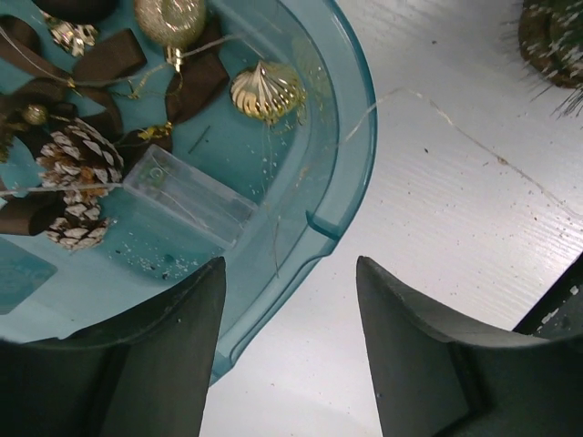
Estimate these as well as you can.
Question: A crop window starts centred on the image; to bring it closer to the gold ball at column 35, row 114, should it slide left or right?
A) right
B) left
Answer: B

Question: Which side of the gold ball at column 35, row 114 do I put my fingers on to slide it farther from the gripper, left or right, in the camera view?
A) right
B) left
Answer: A

